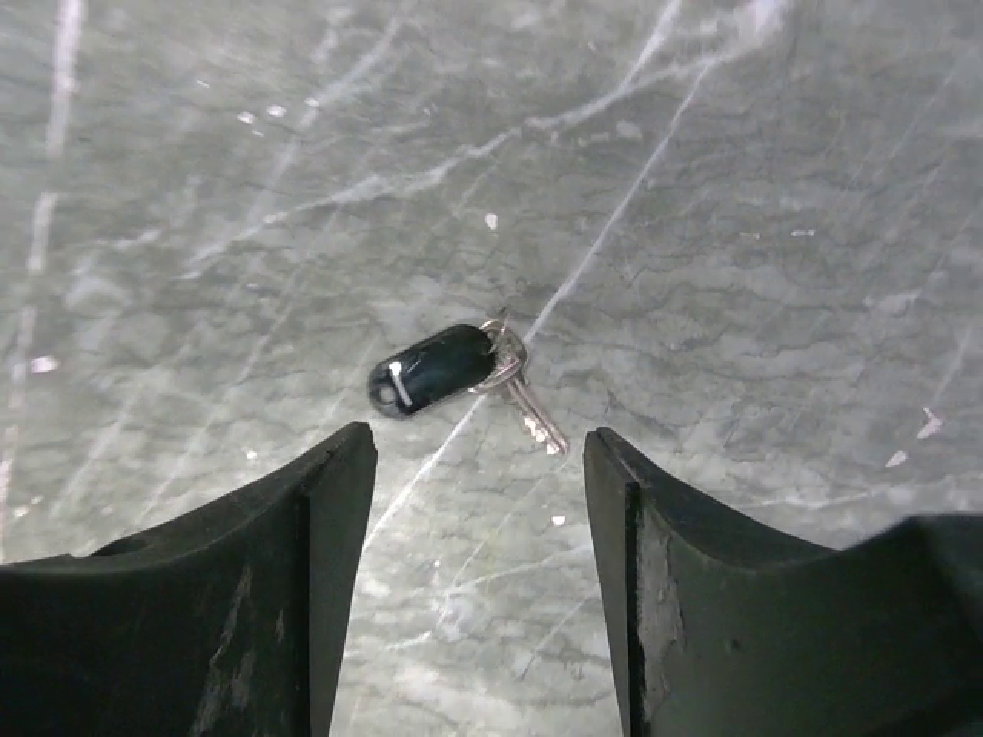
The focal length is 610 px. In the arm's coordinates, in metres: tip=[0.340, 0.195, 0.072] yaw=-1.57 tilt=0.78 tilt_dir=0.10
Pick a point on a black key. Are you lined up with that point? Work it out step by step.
Black key: at (452, 361)
Spot straight below the gripper: (513, 393)
Gap right in the image ≈ -0.021 m
Gap up in the image ≈ 0.012 m
Image right, in the arm's axes = (cos(yaw), sin(yaw)) = (cos(-1.57), sin(-1.57)) = (0.001, -1.000)
Image up, in the arm's axes = (-sin(yaw), cos(yaw)) = (1.000, 0.001)
Move = gap right · image right + gap up · image up = -0.021 · (0.001, -1.000) + 0.012 · (1.000, 0.001) = (0.012, 0.021) m
Target = tip + move = (0.340, 0.195) + (0.012, 0.021) = (0.352, 0.216) m
Length of the move = √(0.012² + 0.021²) = 0.024 m
Lined up (within 0.02 m)? 0.024 ≥ 0.02, so no
